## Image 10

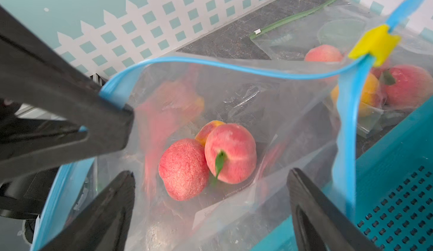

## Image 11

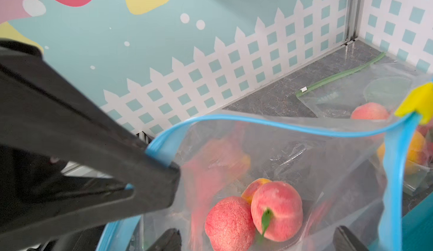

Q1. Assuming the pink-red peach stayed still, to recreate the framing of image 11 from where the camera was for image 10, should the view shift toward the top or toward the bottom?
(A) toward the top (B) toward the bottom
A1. A

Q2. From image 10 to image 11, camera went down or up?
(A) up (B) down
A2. A

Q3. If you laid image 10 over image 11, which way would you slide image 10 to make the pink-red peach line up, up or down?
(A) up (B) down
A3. B

